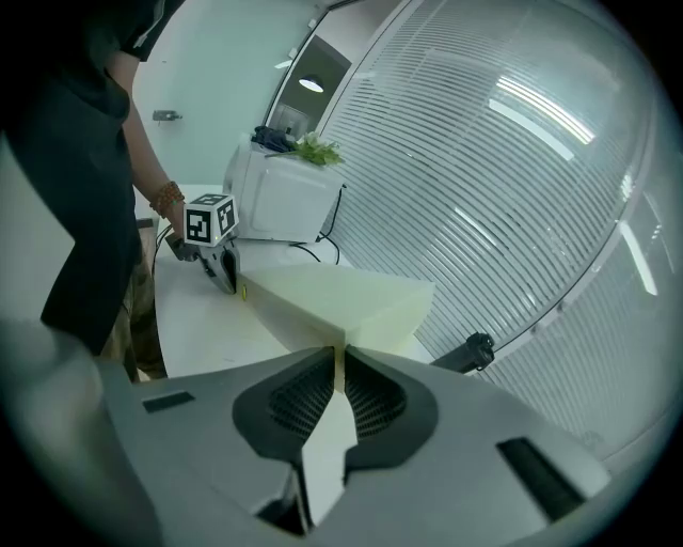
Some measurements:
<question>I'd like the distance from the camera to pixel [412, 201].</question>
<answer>Pixel [412, 201] sits about 47.9 centimetres away.</answer>
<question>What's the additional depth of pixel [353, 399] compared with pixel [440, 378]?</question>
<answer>Roughly 3.6 centimetres farther from the camera.</answer>
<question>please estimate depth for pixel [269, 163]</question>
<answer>It's about 31.7 centimetres away.</answer>
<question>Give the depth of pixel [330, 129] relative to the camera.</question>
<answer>Roughly 61.9 centimetres.</answer>
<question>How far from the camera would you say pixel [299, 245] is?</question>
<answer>About 56.4 centimetres.</answer>
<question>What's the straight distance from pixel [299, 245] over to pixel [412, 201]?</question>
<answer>That's roughly 41.6 centimetres.</answer>
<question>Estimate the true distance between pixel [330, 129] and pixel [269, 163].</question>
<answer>52.8 centimetres or so.</answer>
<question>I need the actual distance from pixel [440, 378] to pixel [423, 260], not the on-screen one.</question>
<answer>Straight line: 49.1 centimetres.</answer>
